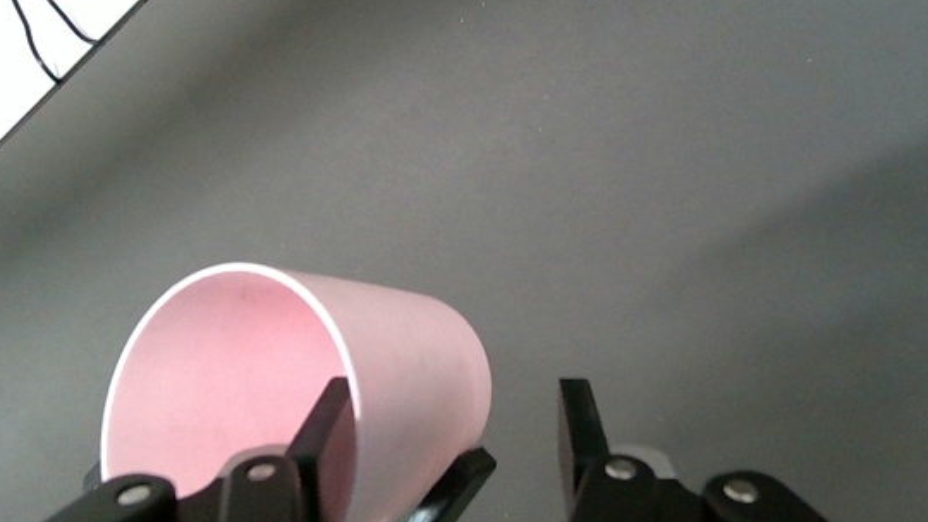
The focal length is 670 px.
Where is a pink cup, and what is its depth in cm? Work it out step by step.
Location: (229, 363)
Edge pixels: (141, 320), (437, 477)
Apparent size = √((437 − 141)² + (477 − 320)²) = 335 px
Actual size ≈ 9.0 cm
Depth = focal length × actual size / apparent size = 670 × 9.0 / 335 = 18.0 cm
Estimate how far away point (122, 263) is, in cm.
71.2
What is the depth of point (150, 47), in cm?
65.1
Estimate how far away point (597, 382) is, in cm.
53.0
